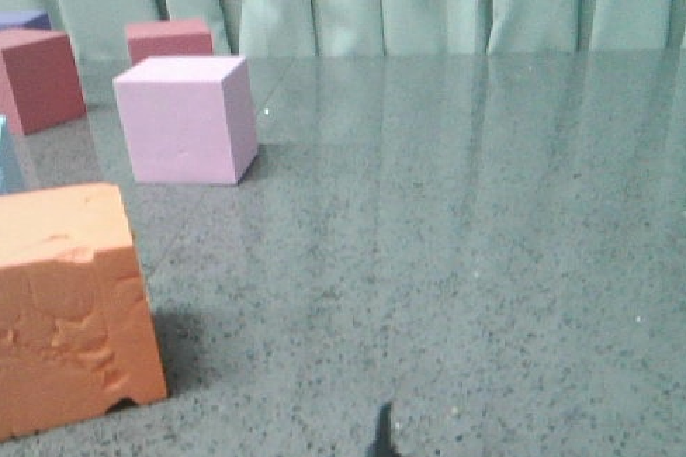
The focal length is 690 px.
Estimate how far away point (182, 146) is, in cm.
40.6
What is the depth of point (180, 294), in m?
0.305
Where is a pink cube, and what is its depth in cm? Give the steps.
Pixel: (180, 35)
Edge pixels: (128, 44), (210, 33)
Span in the image = sqrt((210 - 128)^2 + (44 - 33)^2) = 83 px
Real span: about 6.0 cm
Distance from the camera = focal length * real span / span in the image = 690 * 6.0 / 83 = 49.9 cm
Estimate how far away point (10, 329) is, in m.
0.209
